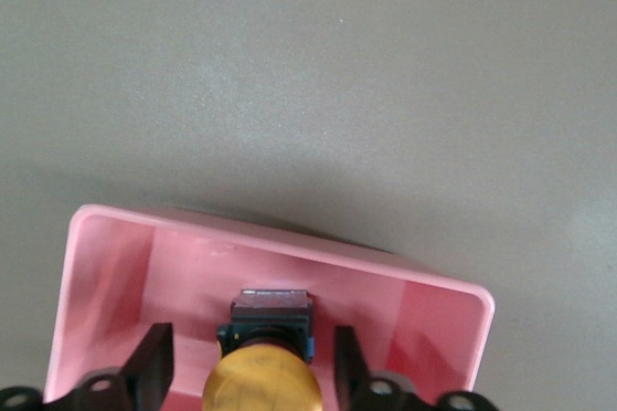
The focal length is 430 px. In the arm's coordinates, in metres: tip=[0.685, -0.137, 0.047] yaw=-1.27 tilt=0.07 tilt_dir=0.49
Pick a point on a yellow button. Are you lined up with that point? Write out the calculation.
Yellow button: pixel (263, 401)
Going straight down, the gripper lands at: (256, 347)
Gap right in the picture ≈ 0.004 m
Gap up in the picture ≈ -0.004 m
Picture right, in the arm's axes = (cos(yaw), sin(yaw)) = (cos(-1.27), sin(-1.27)) = (0.296, -0.955)
Picture up, in the arm's axes = (-sin(yaw), cos(yaw)) = (0.955, 0.296)
Move = gap right × picture right + gap up × picture up = 0.004 × (0.296, -0.955) + (-0.004) × (0.955, 0.296) = (-0.003, -0.005) m
Target = tip + move = (0.685, -0.137) + (-0.003, -0.005) = (0.682, -0.142) m
Length of the move = √((-0.003)² + (-0.005)²) = 0.006 m
Lined up (within 0.02 m)? 0.006 < 0.02, so yes
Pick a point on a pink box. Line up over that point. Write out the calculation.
Pink box: pixel (261, 235)
Going straight down, the gripper lands at: (256, 347)
Gap right in the picture ≈ 0.003 m
Gap up in the picture ≈ 0.044 m
Picture right, in the arm's axes = (cos(yaw), sin(yaw)) = (cos(-1.27), sin(-1.27)) = (0.296, -0.955)
Picture up, in the arm's axes = (-sin(yaw), cos(yaw)) = (0.955, 0.296)
Move = gap right × picture right + gap up × picture up = 0.003 × (0.296, -0.955) + 0.044 × (0.955, 0.296) = (0.043, 0.010) m
Target = tip + move = (0.685, -0.137) + (0.043, 0.010) = (0.728, -0.127) m
Length of the move = √(0.043² + 0.010²) = 0.044 m
Already lined up (within 0.02 m)? 0.044 ≥ 0.02, so no
